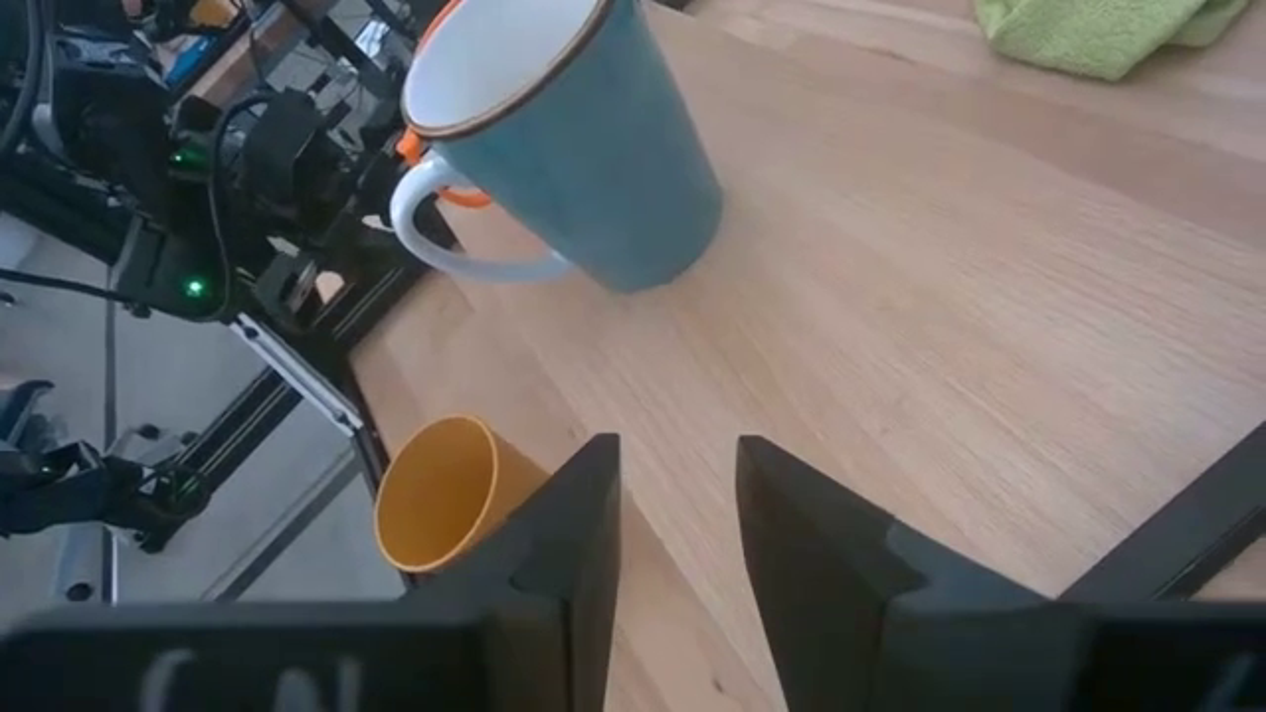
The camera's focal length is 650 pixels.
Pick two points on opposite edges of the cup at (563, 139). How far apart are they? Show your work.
Real span ≈ 11.6 cm
Opposite edges: (415, 127), (702, 152)
Span in pixels = √((702 − 415)² + (152 − 127)²) = 288 px
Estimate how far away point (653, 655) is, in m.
0.367
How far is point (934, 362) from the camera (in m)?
0.221
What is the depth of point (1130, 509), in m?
0.177
